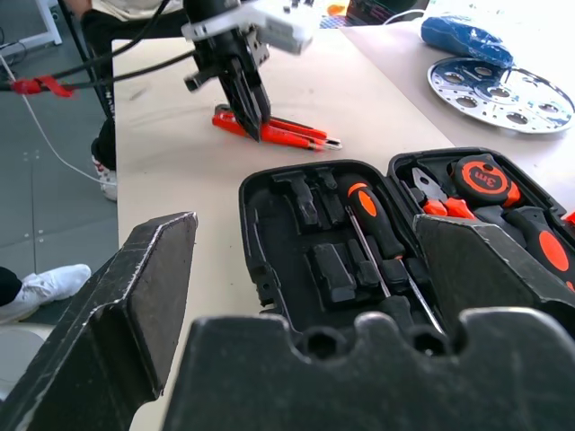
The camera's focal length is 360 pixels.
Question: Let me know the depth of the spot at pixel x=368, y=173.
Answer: 33.9 cm

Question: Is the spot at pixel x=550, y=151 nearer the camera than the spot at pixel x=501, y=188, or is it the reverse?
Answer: the spot at pixel x=501, y=188

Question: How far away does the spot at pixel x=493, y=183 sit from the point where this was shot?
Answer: 33.9 cm

